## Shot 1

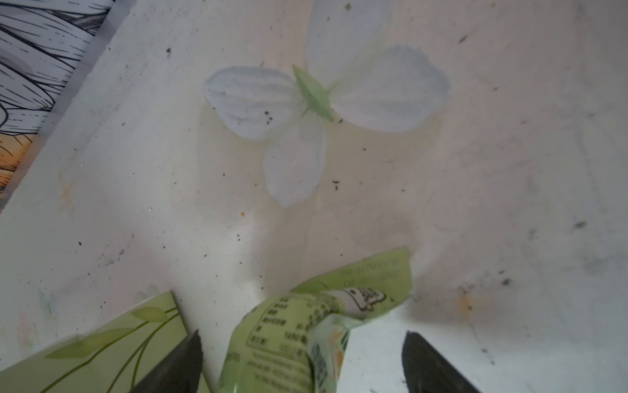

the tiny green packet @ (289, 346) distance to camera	6.7 centimetres
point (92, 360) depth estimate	11.2 centimetres
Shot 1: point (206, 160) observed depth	14.3 centimetres
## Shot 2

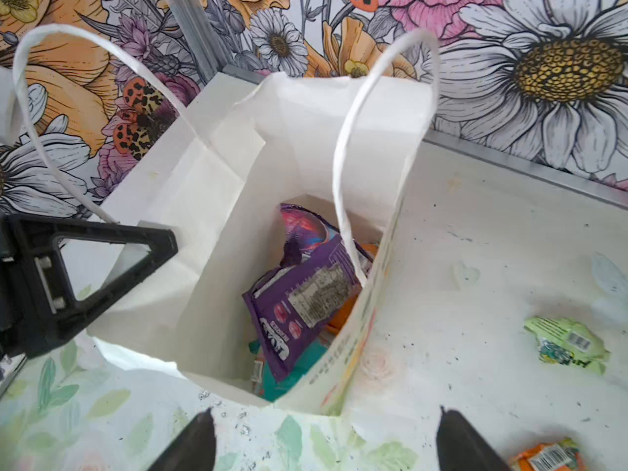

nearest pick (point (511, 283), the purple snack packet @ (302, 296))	the purple snack packet @ (302, 296)
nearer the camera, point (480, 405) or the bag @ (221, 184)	the bag @ (221, 184)
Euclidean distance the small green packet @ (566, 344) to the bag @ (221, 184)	35.3 centimetres
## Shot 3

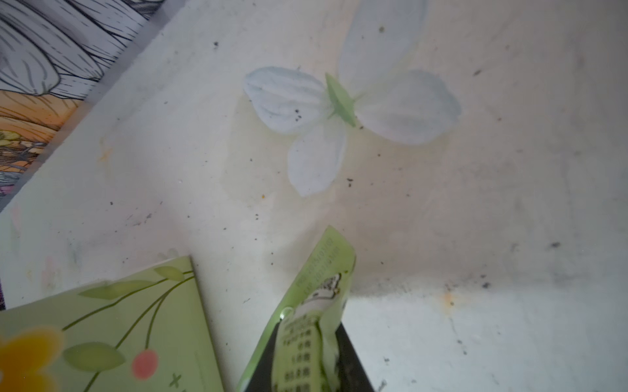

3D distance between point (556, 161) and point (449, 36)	6.3 centimetres
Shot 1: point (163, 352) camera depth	13.6 centimetres
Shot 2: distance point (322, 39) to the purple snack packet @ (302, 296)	42.1 centimetres
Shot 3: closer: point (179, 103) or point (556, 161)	point (556, 161)
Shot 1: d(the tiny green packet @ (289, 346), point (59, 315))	34.2 centimetres
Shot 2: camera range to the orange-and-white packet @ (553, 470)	28.7 centimetres
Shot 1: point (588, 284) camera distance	8.2 centimetres
